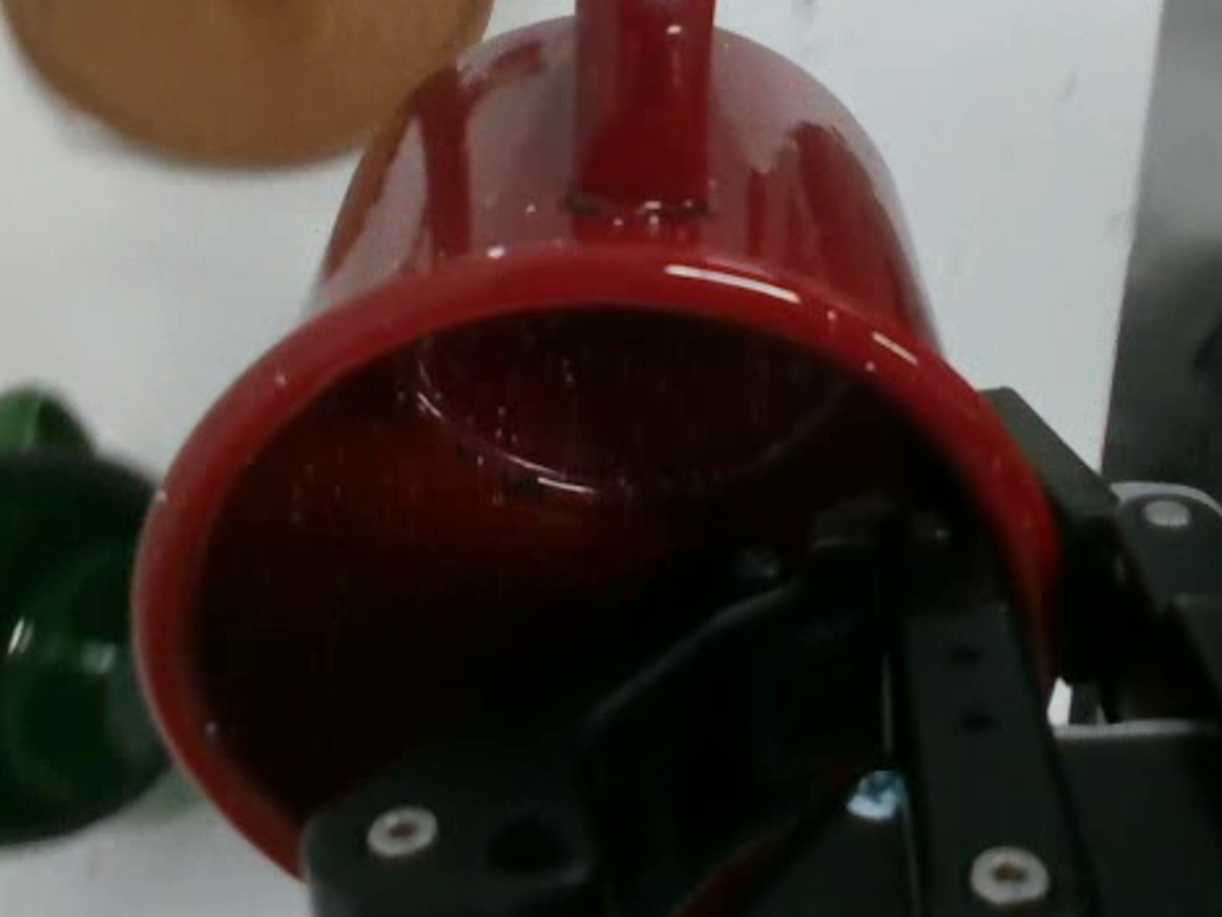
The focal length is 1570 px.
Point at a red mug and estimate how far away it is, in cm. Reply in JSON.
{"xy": [633, 351], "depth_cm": 22.3}
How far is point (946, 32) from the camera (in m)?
0.478
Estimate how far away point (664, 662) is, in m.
0.132
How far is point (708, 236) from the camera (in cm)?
14.0
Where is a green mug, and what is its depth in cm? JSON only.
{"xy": [3, 641], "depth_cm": 40.5}
